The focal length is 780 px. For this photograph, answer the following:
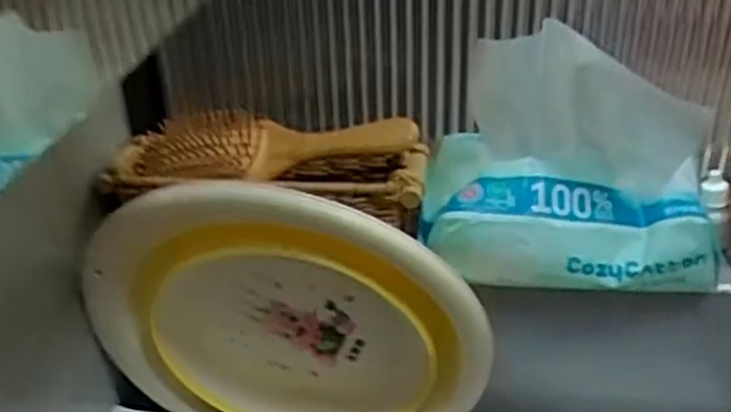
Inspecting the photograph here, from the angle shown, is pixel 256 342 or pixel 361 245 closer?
pixel 361 245

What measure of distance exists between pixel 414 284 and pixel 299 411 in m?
0.194

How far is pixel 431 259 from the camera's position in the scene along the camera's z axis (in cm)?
48.9

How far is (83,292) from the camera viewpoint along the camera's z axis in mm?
575

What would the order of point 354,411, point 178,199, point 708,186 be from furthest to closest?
point 354,411 → point 708,186 → point 178,199

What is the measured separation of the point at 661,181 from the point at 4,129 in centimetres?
49.1

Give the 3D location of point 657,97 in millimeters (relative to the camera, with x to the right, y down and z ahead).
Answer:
(189, -70, 503)

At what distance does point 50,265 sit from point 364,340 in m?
0.235

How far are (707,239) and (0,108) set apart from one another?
51.1cm

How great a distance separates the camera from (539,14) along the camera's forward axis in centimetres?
58.4

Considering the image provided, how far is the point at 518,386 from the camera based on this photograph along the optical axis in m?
0.586

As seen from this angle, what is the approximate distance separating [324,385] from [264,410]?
0.057 meters

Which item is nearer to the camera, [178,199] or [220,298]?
[178,199]

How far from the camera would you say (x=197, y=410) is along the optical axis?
2.069ft

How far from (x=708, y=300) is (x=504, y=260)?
148 mm

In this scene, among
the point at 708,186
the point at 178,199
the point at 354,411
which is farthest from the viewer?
the point at 354,411

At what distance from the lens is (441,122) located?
2.356 feet

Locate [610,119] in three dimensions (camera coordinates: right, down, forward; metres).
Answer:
(0.162, -0.057, 0.515)

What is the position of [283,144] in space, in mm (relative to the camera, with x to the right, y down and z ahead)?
(-61, -46, 579)

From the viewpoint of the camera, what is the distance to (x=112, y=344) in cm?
60.6

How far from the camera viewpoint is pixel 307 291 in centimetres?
56.1

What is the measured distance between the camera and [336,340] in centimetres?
58.8
